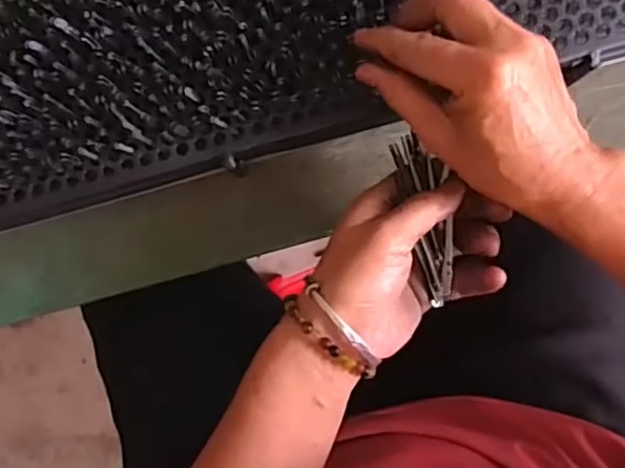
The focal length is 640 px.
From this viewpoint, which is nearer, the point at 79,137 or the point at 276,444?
the point at 276,444

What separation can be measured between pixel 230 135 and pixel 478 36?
0.15 m

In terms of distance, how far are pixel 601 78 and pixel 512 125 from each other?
175 mm

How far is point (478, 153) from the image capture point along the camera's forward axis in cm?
30.8

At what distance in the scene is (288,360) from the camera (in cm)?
32.7

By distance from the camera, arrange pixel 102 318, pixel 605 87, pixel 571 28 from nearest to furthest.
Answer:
pixel 571 28, pixel 605 87, pixel 102 318

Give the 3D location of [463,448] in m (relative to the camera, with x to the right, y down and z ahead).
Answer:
(0.084, 0.121, 0.375)

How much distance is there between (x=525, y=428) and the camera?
1.299 feet

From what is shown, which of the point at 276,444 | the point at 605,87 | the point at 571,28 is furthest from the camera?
the point at 605,87

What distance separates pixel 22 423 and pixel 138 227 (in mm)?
808

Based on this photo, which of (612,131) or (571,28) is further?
(612,131)

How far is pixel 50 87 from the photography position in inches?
14.15

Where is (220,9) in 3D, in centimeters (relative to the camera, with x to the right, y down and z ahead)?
(-5.3, -12.8, 35.3)

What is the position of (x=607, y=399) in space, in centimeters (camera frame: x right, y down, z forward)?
(19.4, 10.8, 44.2)

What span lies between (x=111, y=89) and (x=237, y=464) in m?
0.22

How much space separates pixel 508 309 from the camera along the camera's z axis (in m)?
0.46

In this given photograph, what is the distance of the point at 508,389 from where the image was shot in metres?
0.46

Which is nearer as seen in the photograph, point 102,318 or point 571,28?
point 571,28

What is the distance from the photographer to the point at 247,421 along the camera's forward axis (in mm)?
329

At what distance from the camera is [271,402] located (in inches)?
12.90

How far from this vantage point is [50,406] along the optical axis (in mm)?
1070

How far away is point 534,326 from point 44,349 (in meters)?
0.86
